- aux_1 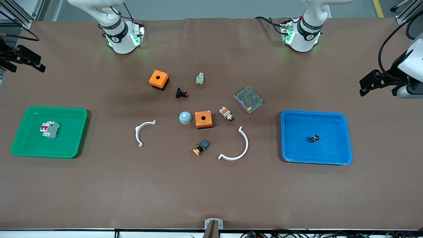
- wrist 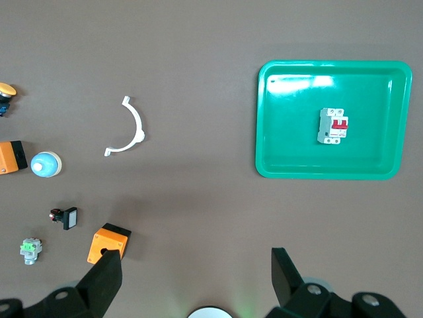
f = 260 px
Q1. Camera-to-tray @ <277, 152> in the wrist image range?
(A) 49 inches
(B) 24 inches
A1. B

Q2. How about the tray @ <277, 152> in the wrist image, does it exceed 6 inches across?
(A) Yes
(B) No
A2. A

